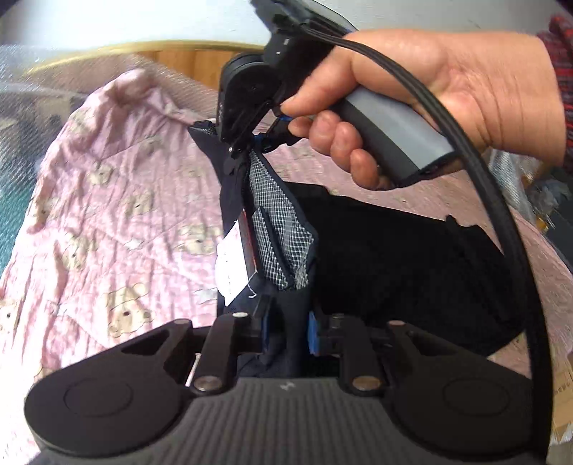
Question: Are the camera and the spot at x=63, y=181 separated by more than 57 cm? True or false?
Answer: False

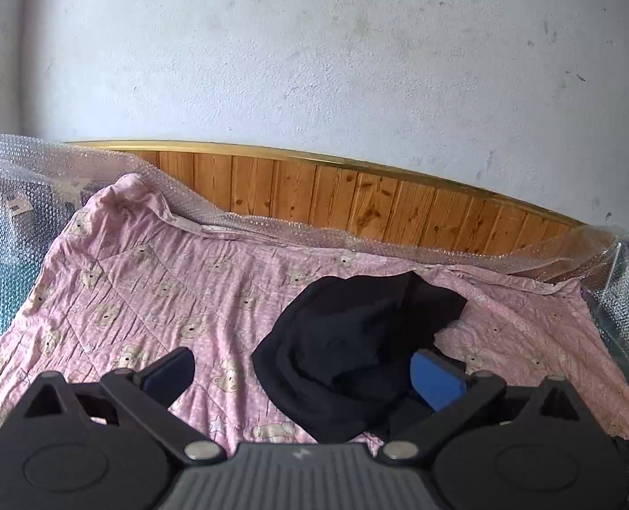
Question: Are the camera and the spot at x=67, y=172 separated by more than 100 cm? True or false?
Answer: False

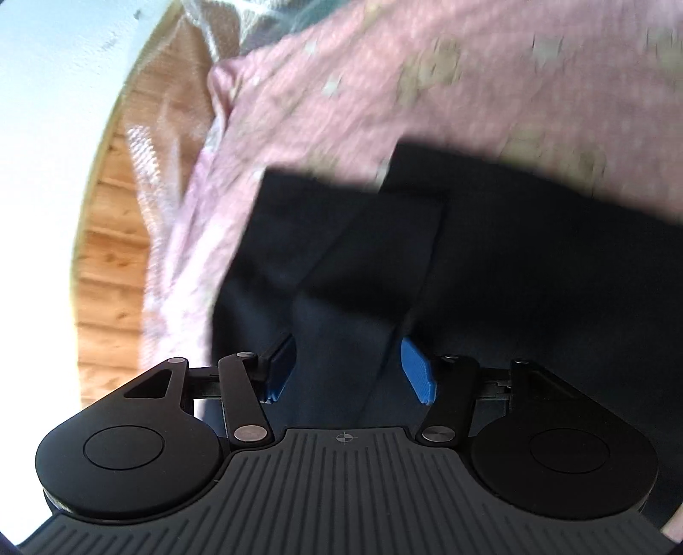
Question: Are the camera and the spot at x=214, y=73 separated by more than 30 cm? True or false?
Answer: True

